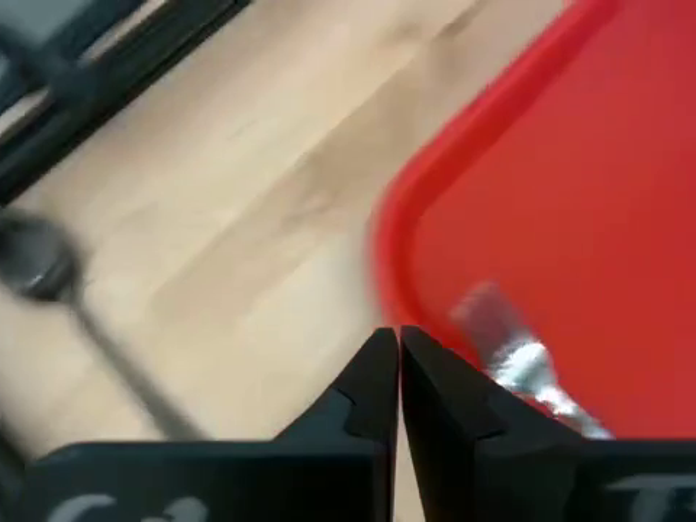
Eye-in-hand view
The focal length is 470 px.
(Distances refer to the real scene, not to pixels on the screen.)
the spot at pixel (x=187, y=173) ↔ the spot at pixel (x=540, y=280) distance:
20.5 centimeters
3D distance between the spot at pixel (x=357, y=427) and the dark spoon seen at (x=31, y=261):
25.6 centimeters
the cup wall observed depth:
Cup wall not found
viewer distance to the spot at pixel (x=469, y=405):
6.7 centimeters
